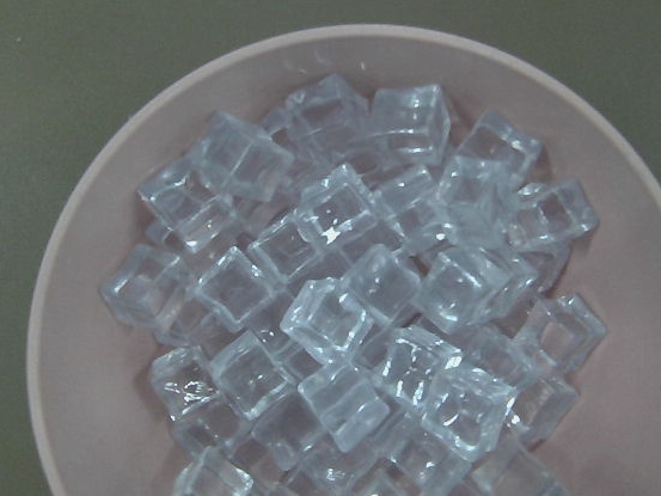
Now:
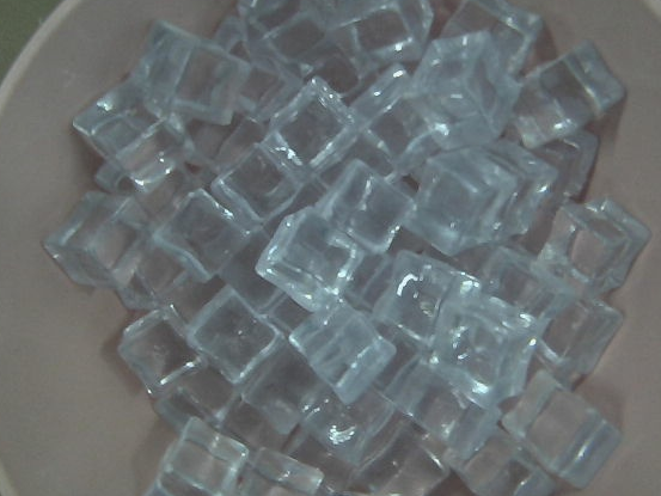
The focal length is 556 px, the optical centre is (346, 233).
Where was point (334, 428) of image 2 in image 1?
[330, 470]
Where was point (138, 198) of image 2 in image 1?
[184, 256]
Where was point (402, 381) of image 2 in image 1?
[392, 433]
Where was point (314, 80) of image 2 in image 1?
[345, 166]
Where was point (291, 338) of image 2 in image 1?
[300, 387]
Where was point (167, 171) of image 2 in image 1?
[213, 236]
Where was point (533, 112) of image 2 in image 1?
[524, 224]
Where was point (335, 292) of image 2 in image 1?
[343, 349]
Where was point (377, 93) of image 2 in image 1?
[399, 185]
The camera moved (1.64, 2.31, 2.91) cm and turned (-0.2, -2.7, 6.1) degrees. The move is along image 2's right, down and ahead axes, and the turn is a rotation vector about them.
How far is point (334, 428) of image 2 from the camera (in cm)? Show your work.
In image 1: (330, 470)
Lens distortion: small
Corrected for the turn = (330, 470) rotated by (0.2, 2.7, -6.1) degrees = (381, 467)
Shift in x = 381 − 334 = 47 px
Pixels from centre = 381 − 346 = 35 px
Depth = (focal length × move right − pixels from centre × move ahead) ÷ shift = (556 × 1.64 − 35 × 2.91) ÷ 47 = (911.84 − 101.85) ÷ 47 = 809.99 ÷ 47 = 17.2 cm
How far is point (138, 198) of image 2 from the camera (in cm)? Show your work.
In image 1: (184, 256)
Lens distortion: small
Corrected for the turn = (184, 256) rotated by (0.2, 2.7, -6.1) degrees = (215, 269)
Shift in x = 215 − 138 = 77 px
Pixels from centre = 215 − 346 = -131 px
Depth = (focal length × move right − pixels from centre × move ahead) ÷ shift = (556 × 1.64 − (-131) × 2.91) ÷ 77 = (911.84 − (-381.21)) ÷ 77 = 1293.05 ÷ 77 = 16.8 cm
